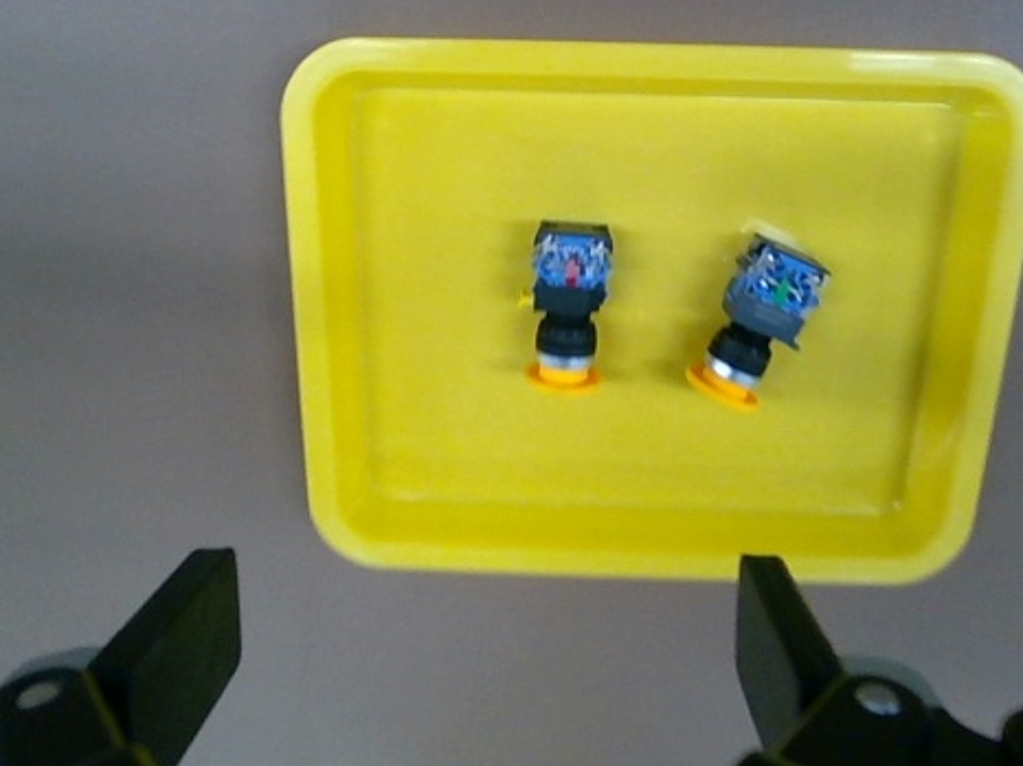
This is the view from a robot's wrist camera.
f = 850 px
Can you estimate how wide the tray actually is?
33.6 cm

